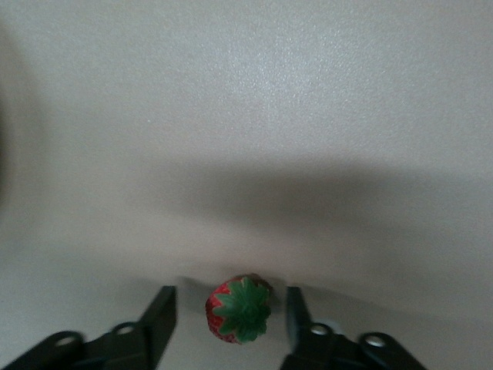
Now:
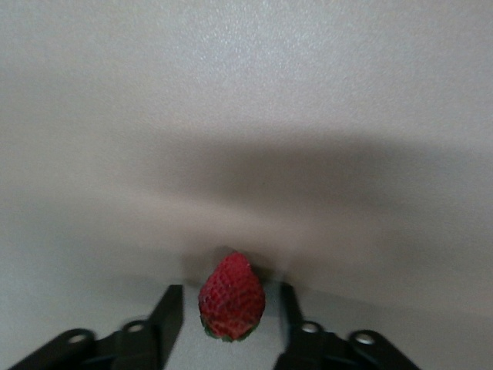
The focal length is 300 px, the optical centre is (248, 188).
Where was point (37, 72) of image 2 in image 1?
[173, 200]
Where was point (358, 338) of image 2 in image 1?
on the gripper
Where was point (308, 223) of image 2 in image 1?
[416, 342]
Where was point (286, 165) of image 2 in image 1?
[398, 290]
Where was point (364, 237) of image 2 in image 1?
[473, 358]
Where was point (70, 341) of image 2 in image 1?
on the gripper
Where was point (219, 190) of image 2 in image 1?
[333, 307]
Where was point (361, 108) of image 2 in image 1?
[472, 246]
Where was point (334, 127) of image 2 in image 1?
[445, 260]
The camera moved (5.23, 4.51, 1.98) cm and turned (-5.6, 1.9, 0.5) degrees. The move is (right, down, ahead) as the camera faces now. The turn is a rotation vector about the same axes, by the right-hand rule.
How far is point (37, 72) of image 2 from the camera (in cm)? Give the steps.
Match in image 1: (173, 200)
Lens distortion: small
Corrected for the turn = (173, 200) rotated by (5.6, -1.9, -0.5) degrees = (162, 171)
Shift in x = 162 − 37 = 125 px
Pixels from centre = 162 − 248 = -86 px
Depth = (focal length × move right − pixels from centre × move ahead) / shift = (300 × 5.23 − (-86) × 1.98) / 125 = (1569 − (-170.28)) / 125 = 1739.28 / 125 = 13.9 cm
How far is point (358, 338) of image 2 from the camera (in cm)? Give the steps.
Match in image 1: it moves with the camera, so can't triangulate
Depth ≈ 10.6 cm
